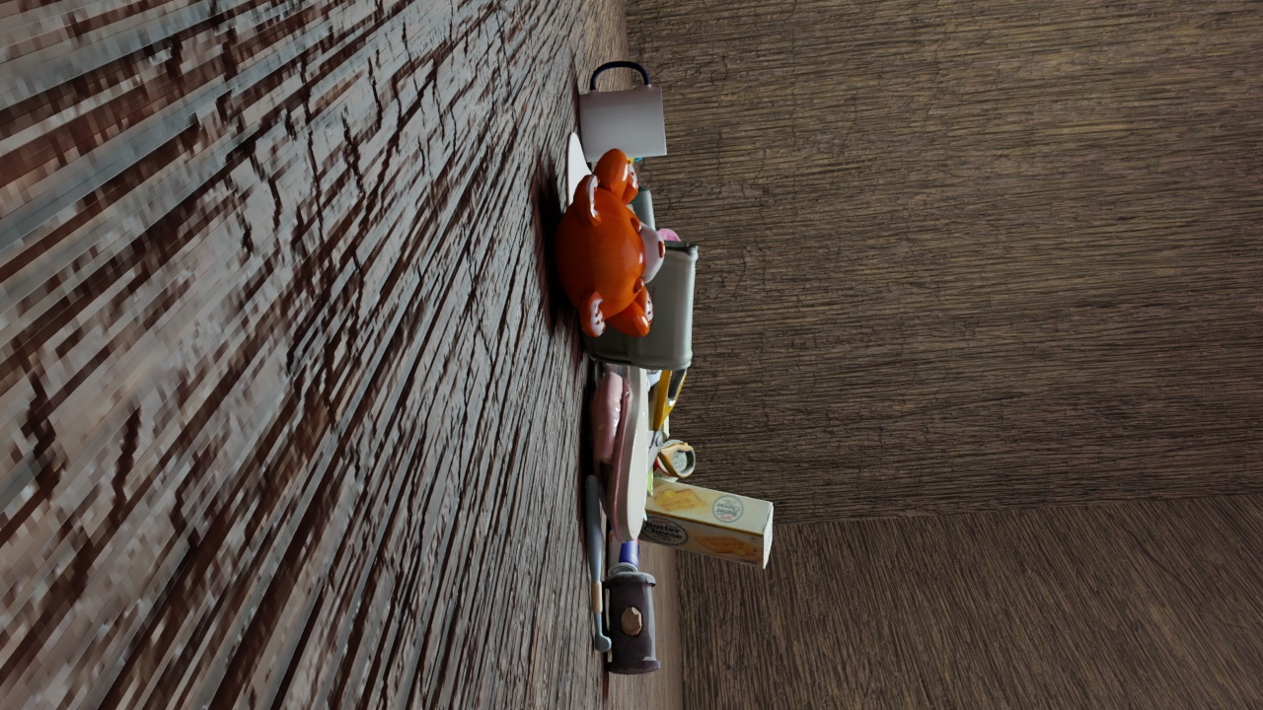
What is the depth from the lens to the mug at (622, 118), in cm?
107.0
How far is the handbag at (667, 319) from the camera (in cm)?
88.5
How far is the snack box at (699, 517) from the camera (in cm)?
134.7
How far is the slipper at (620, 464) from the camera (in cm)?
90.9
